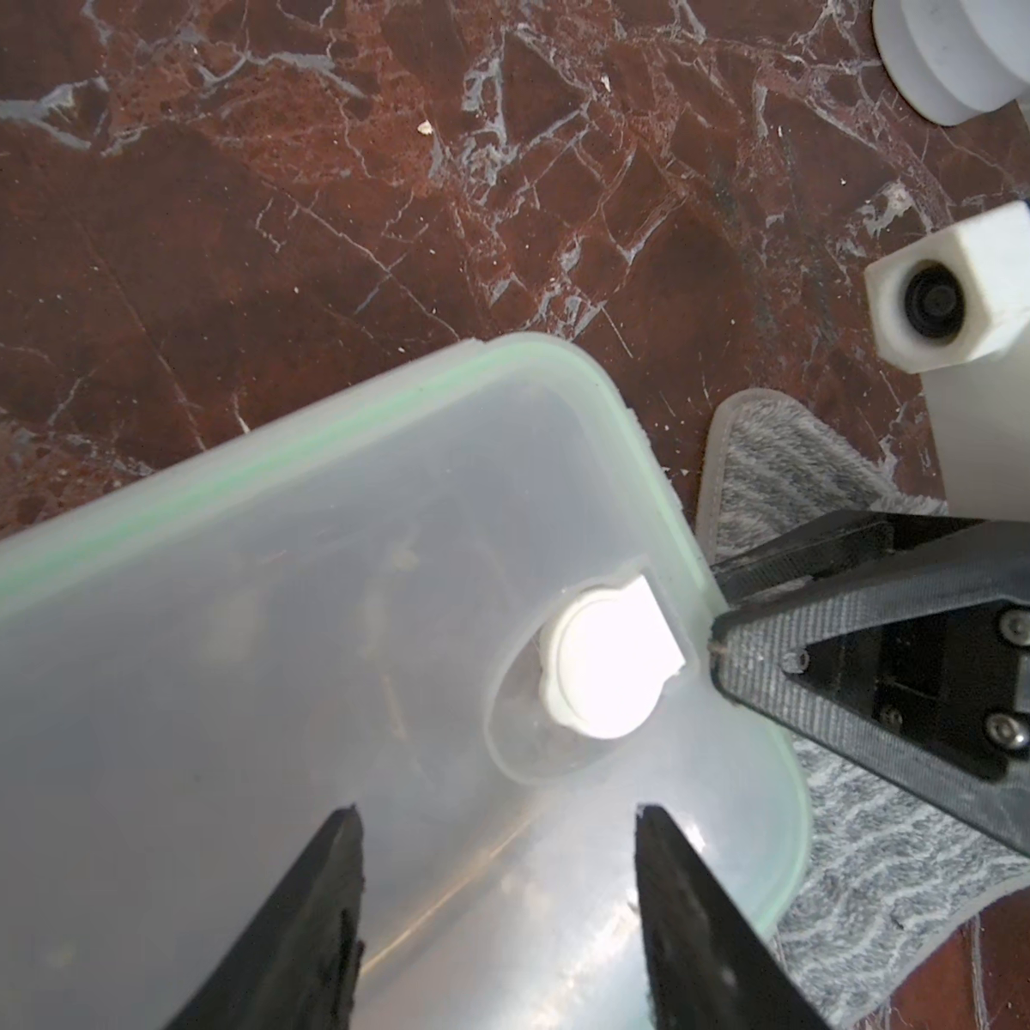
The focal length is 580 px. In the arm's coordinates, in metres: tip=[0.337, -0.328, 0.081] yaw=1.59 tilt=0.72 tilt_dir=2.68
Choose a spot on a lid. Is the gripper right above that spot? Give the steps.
Lid: at (13, 781)
Going straight down, the gripper lands at: (388, 735)
Gap right in the picture: about -0.091 m
Gap up in the picture: about -0.003 m
Picture right, in the arm's axes = (cos(yaw), sin(yaw)) = (cos(1.59), sin(1.59)) = (-0.019, 1.000)
Picture up, in the arm's axes = (-sin(yaw), cos(yaw)) = (-1.000, -0.019)
Move = gap right * picture right + gap up * picture up = -0.091 * (-0.019, 1.000) + (-0.003) * (-1.000, -0.019) = (0.005, -0.091) m
New position = tip + move = (0.337, -0.328) + (0.005, -0.091) = (0.342, -0.419) m
Length of the move = sqrt(0.005^2 + (-0.091)^2) = 0.091 m
Lined up (within 0.02 m)? 0.091 >= 0.02, so no
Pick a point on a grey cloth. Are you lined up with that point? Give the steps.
Grey cloth: at (905, 874)
Going straight down, the gripper lands at: (388, 735)
Gap right in the picture: about 0.213 m
Gap up in the picture: about -0.065 m
Picture right, in the arm's axes = (cos(yaw), sin(yaw)) = (cos(1.59), sin(1.59)) = (-0.019, 1.000)
Picture up, in the arm's axes = (-sin(yaw), cos(yaw)) = (-1.000, -0.019)
Move = gap right * picture right + gap up * picture up = 0.213 * (-0.019, 1.000) + (-0.065) * (-1.000, -0.019) = (0.061, 0.214) m
New position = tip + move = (0.337, -0.328) + (0.061, 0.214) = (0.398, -0.114) m
Length of the move = sqrt(0.061^2 + 0.214^2) = 0.223 m
Lined up (within 0.02 m)? 0.223 >= 0.02, so no
